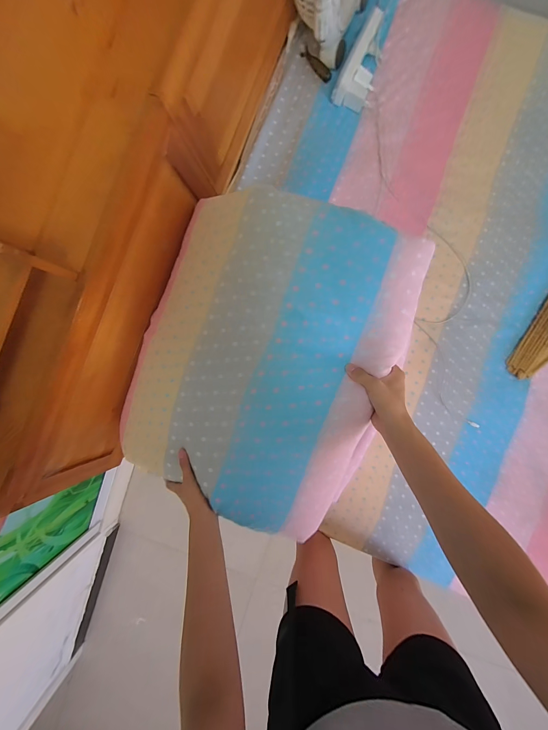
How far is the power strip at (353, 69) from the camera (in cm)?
68.1
